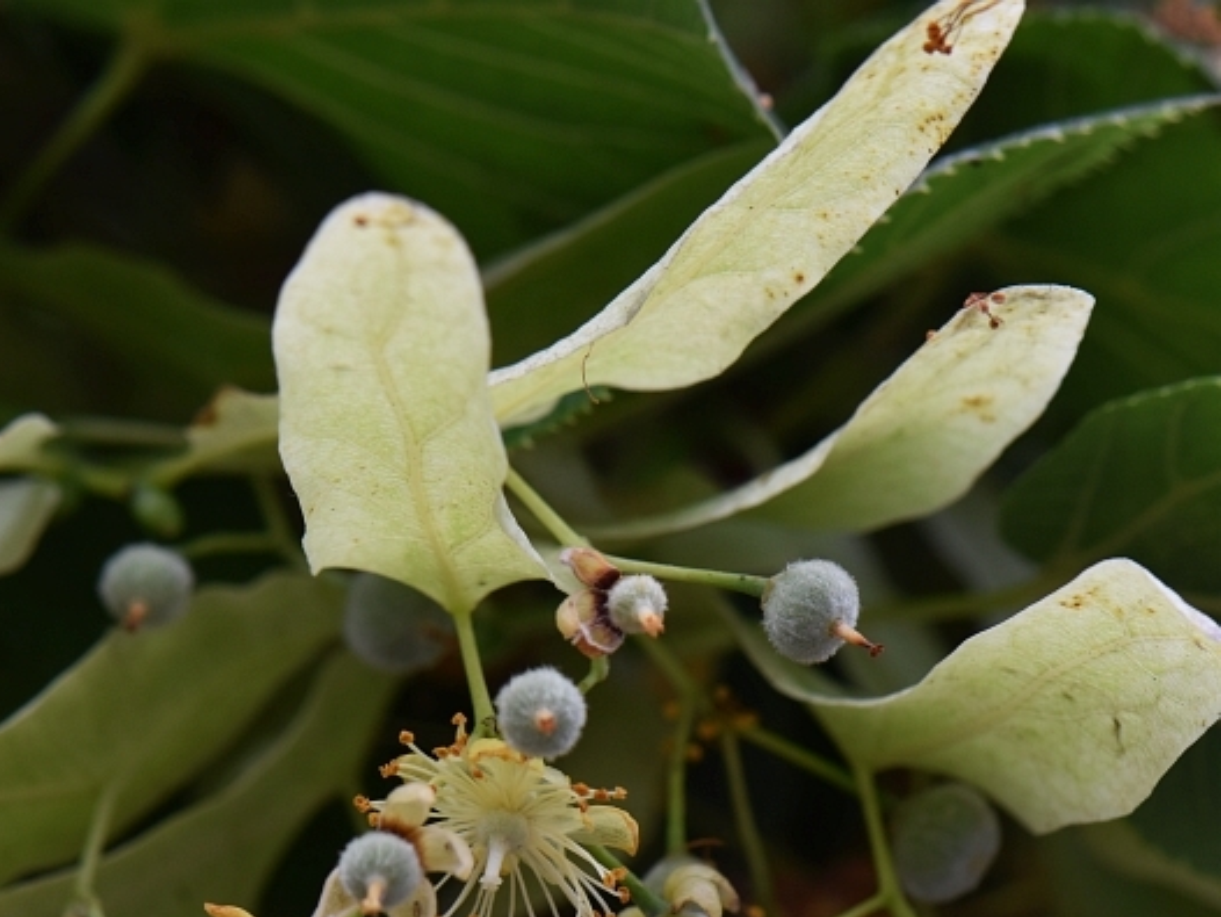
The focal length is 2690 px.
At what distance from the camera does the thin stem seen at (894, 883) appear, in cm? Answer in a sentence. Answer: Relative to the camera, the thin stem seen at (894, 883) sits at a depth of 14cm.
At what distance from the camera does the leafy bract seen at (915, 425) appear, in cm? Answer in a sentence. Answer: Relative to the camera, the leafy bract seen at (915, 425) sits at a depth of 13cm.
